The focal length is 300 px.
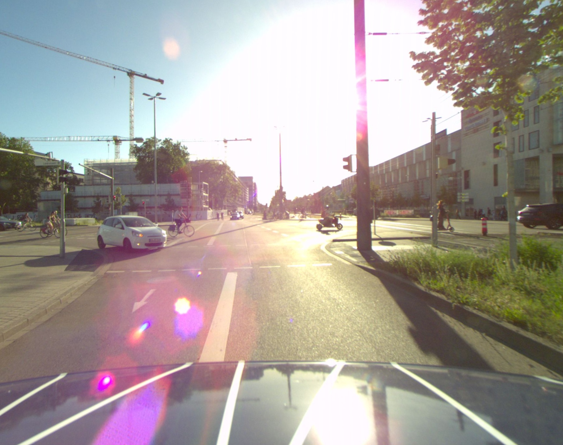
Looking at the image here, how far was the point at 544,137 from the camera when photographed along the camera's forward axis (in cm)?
4650

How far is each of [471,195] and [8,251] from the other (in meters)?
64.6

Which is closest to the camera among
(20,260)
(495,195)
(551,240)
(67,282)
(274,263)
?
(67,282)

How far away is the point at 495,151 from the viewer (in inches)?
2180

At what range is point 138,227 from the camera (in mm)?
12914

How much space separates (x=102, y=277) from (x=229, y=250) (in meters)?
5.21

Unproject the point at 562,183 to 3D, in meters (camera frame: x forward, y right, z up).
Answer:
(49.89, 40.58, 5.90)

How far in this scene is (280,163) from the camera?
46847mm

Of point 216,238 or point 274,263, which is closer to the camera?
point 274,263

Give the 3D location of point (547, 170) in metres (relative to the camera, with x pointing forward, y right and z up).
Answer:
(46.36, 35.87, 7.22)

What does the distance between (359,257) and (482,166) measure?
5946 cm

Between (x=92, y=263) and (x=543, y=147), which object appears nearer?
(x=92, y=263)

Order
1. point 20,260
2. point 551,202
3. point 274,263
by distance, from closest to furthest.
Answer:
1. point 274,263
2. point 20,260
3. point 551,202

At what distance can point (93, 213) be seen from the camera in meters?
65.2

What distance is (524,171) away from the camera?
49804mm

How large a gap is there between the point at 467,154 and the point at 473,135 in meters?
3.66

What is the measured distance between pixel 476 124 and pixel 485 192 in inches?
502

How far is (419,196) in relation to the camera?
73151mm

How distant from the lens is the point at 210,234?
1958 centimetres

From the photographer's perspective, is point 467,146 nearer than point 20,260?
No

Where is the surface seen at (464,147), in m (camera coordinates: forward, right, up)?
(63.09, 34.73, 14.69)

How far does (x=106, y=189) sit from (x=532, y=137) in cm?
8103

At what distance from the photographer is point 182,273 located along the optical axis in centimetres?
801
